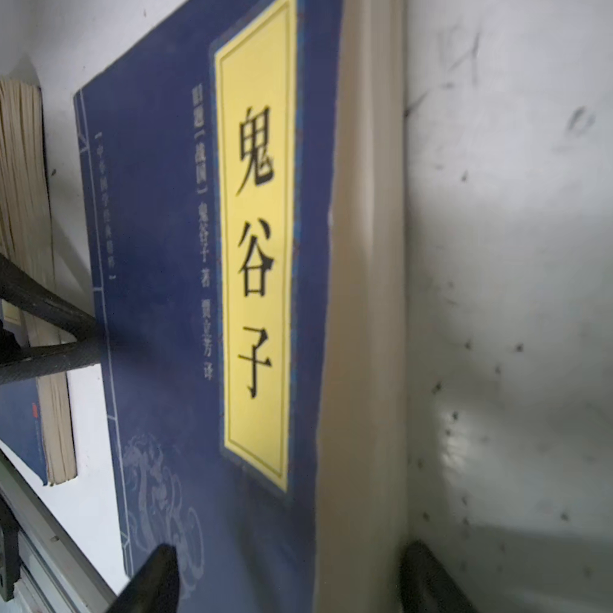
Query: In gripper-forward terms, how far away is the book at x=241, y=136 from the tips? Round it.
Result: 4 cm.
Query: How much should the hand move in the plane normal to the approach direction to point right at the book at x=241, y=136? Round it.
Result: 1 cm left, 8 cm up.
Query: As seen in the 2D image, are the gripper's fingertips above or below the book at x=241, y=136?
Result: Below.
